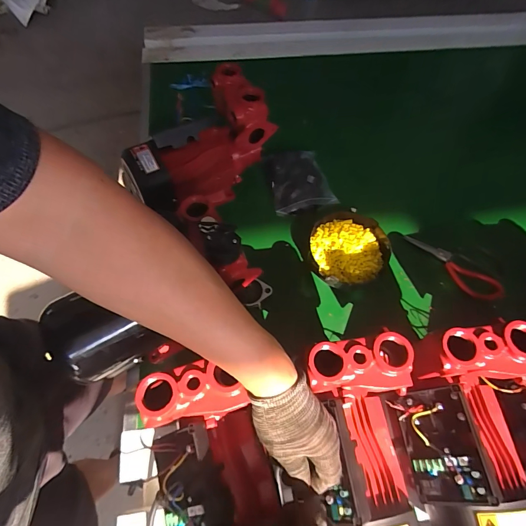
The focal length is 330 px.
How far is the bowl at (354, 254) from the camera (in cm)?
61.6
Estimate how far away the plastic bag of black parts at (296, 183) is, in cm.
67.7
